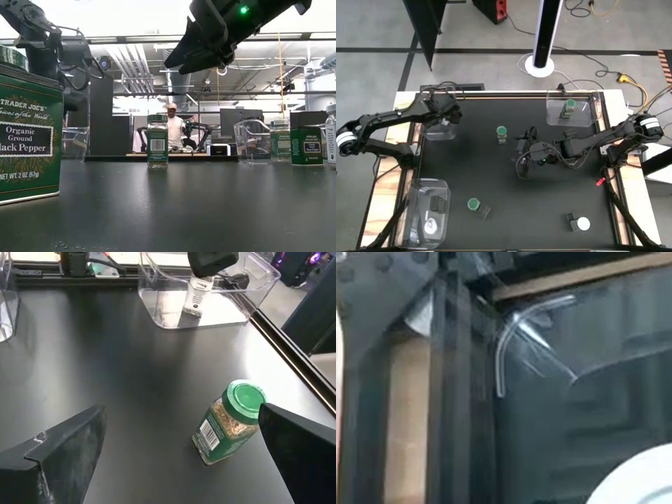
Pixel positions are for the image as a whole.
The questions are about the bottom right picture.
[request] For the point at [417, 393] and the point at [575, 482], whose distance to the camera is larger?
[reply] the point at [417, 393]
[request] What depth would a depth sensor at the camera report for the point at [513, 467]?
[reply] 9.5 in
[request] Where along the depth axis is the point at [487, 425], counting from the camera?
[reply] 9.8 in
[request] is the point at [501, 342] further away than 26 in from cam
[reply] no
[request] More than 22 in between the camera and the point at [593, 422]?
[reply] no
